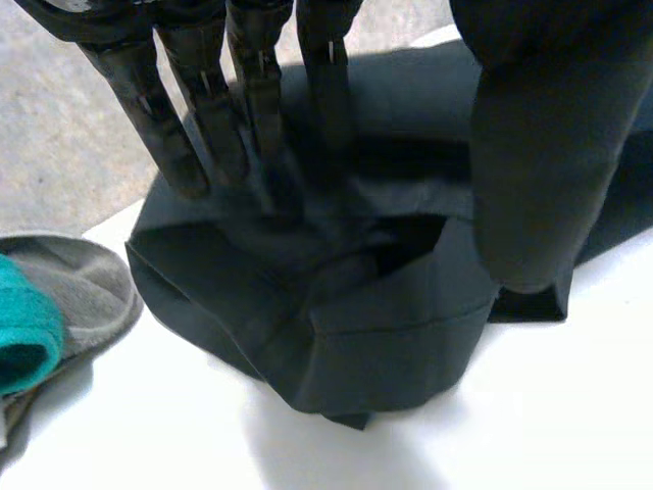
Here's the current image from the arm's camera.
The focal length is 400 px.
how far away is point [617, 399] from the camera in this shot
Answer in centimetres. Around 17.4 cm
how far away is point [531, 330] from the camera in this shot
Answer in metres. Around 0.210 m
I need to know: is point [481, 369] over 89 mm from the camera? Yes
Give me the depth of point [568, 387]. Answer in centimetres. Around 18.3 cm
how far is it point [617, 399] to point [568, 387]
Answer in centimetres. Around 1.9 cm
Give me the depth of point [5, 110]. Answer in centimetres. Around 56.1 cm
